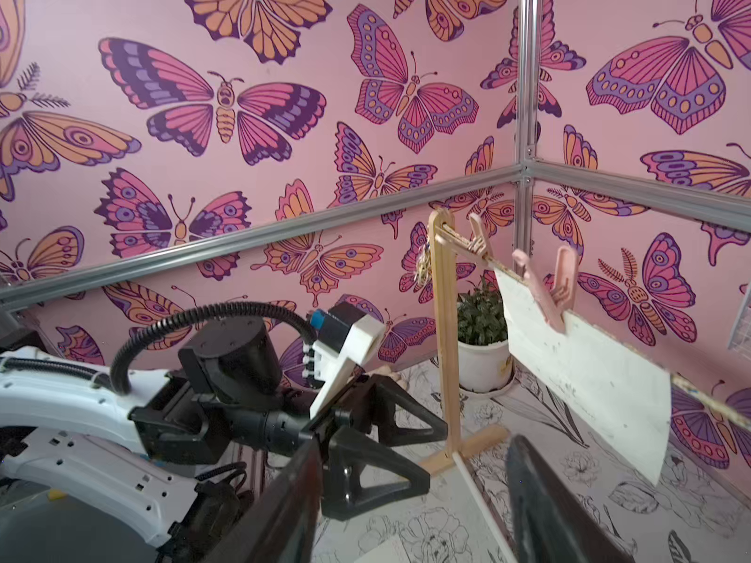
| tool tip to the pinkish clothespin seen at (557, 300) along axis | 116mm |
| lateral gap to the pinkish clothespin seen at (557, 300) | 92mm to the right |
